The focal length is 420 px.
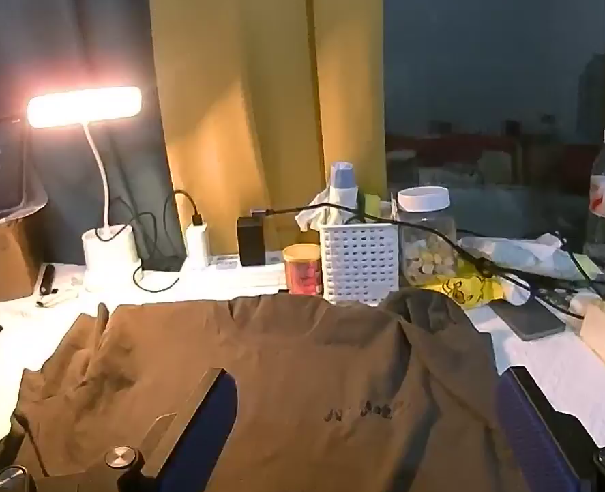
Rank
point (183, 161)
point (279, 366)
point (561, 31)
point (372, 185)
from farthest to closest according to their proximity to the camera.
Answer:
point (561, 31) → point (183, 161) → point (372, 185) → point (279, 366)

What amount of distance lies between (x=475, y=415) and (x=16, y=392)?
47.9 cm

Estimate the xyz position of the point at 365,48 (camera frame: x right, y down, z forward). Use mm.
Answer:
(68, -234, 458)

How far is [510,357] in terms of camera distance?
390 mm

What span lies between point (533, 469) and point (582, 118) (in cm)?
92.7

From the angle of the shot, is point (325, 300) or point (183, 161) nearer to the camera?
point (325, 300)

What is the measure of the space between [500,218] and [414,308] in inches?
17.84

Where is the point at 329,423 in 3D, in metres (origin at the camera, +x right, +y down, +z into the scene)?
(0.020, 0.152, 0.339)

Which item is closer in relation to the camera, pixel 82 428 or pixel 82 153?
pixel 82 428

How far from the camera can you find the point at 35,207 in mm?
536

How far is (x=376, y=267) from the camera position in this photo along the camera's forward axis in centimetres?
50.2

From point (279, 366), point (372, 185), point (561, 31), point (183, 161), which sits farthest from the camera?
point (561, 31)

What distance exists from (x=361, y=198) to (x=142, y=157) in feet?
1.112

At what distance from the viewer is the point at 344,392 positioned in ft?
1.229

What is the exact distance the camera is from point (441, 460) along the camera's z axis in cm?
27.7

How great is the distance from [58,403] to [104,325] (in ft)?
0.414

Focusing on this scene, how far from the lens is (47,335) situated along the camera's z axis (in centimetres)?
48.7

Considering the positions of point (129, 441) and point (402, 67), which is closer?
point (129, 441)

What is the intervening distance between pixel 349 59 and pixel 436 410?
15.64 inches

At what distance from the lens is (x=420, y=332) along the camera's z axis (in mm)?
421

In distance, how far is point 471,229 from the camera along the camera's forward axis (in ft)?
2.581

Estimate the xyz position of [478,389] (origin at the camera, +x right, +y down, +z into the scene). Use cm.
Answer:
(15.2, 12.7, 33.3)

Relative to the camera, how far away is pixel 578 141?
74.4 cm
